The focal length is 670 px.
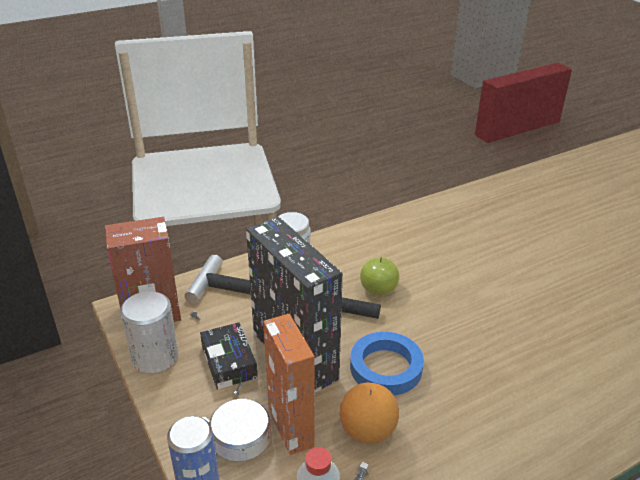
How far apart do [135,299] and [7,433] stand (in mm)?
1165

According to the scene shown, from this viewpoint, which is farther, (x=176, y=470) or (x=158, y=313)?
(x=158, y=313)

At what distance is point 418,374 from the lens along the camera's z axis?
39.73 inches

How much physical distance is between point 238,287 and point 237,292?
2.0 cm

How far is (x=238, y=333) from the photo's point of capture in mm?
1063

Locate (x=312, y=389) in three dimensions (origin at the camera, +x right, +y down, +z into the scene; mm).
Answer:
(-10, 192, 859)

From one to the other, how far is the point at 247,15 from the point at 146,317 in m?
4.309

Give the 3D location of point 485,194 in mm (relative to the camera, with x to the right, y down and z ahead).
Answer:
(362, -99, 1465)

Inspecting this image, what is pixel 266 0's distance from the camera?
5.203 m

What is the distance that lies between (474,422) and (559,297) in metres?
0.341

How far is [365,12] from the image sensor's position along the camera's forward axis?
4.977 m

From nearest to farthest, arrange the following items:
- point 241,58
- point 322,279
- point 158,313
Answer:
point 322,279 → point 158,313 → point 241,58

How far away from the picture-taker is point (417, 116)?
11.682 feet

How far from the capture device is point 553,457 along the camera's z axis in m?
0.919

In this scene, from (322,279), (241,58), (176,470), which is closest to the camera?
(176,470)

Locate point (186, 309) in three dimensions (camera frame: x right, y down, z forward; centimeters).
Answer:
(-23.1, 12.0, 115.8)

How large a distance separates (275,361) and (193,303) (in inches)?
13.68

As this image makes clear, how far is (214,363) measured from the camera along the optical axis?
101.0 centimetres

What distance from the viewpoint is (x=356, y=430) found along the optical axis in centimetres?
89.9

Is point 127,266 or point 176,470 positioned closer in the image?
point 176,470

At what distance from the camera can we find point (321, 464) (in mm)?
774

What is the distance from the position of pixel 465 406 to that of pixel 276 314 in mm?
311
